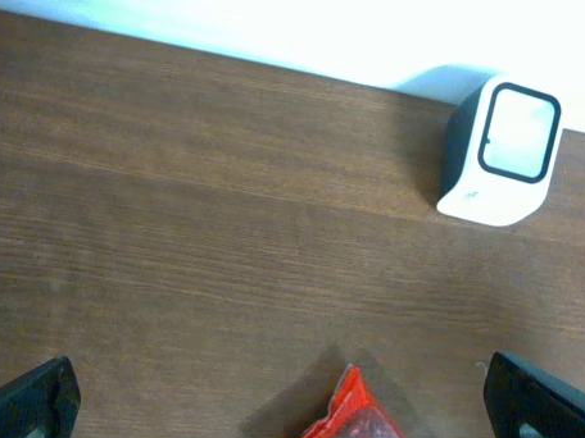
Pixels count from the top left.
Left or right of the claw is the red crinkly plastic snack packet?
Right, that's it.
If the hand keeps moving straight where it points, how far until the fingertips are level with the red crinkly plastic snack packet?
Roughly 6.0 inches ahead of the tips.
